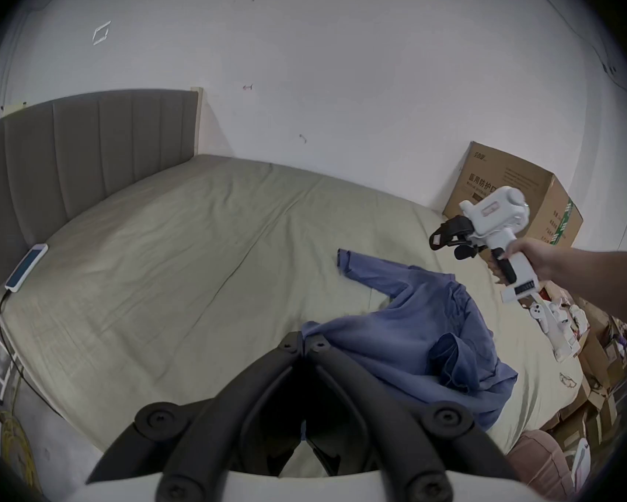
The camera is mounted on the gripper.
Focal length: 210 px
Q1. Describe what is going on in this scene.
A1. A blue garment lies crumpled on a bed with a pale green sheet, and a dark gripper reaches toward it from the bottom of the picture. On the right, a person's hand holds a white and black handheld device. Cardboard boxes and other clutter are on the right, and a plain wall is behind the bed.

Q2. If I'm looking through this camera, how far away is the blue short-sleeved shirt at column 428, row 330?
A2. 33.4cm

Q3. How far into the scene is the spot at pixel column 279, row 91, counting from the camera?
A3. 82.8cm

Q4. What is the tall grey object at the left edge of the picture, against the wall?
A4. It is a padded grey headboard.

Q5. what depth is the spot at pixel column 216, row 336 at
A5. 24.9cm

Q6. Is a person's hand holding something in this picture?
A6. Yes, a hand on the right is holding a white and black device.

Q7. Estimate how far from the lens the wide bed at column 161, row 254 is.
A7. 33.6cm

